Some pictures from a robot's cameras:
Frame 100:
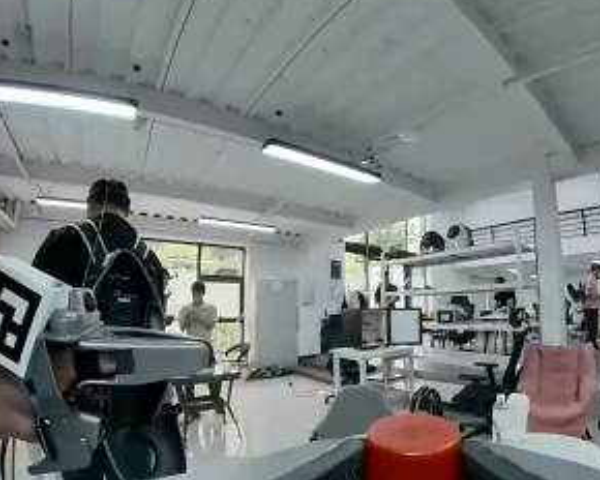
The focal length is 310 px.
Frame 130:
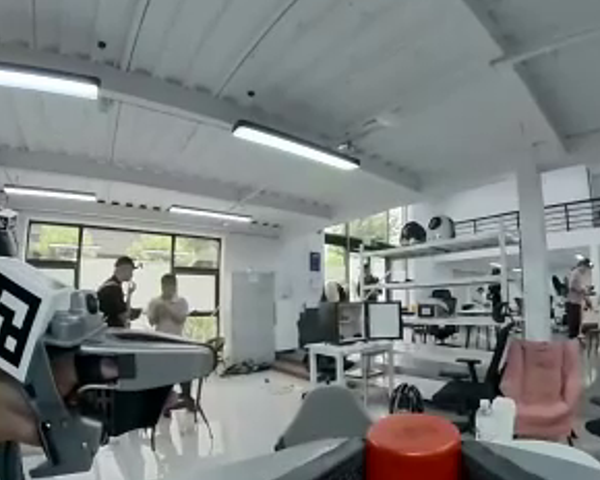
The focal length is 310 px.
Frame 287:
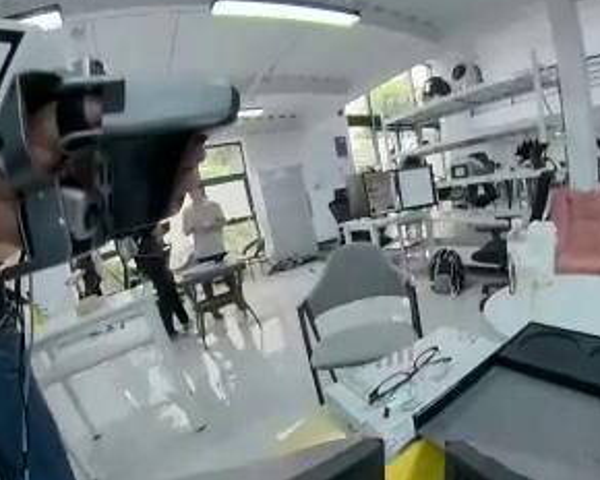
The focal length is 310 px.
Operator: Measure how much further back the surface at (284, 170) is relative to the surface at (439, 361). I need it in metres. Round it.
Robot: Approximately 6.0 m.
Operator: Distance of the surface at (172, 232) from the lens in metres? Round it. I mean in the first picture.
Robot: It's 6.4 m away.
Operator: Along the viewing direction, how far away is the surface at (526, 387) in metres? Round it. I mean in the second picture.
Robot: It's roughly 1.9 m from the lens.
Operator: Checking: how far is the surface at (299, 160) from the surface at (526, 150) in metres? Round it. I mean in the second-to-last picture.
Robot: 2.7 m or so.
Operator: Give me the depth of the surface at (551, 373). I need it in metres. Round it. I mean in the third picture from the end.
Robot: I'd say 1.9 m.
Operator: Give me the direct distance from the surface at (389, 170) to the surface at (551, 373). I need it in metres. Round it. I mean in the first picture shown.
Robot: 2.9 m or so.
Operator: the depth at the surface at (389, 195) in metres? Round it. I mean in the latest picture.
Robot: It's roughly 3.4 m from the lens.
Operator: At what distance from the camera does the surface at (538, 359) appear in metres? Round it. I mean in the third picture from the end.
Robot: About 2.1 m from the camera.
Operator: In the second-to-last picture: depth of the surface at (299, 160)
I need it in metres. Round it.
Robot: I'd estimate 4.0 m.
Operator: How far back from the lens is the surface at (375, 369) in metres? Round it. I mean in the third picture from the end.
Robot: Approximately 4.1 m.
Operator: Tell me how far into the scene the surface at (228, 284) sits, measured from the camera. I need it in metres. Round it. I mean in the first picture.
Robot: I'd estimate 6.8 m.
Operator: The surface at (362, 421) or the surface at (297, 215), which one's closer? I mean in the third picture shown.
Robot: The surface at (362, 421) is closer.
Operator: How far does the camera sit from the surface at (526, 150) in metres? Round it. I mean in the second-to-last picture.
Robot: Roughly 2.8 m from the viewpoint.
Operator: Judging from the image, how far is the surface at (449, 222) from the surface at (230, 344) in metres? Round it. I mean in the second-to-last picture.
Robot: My estimate is 4.7 m.
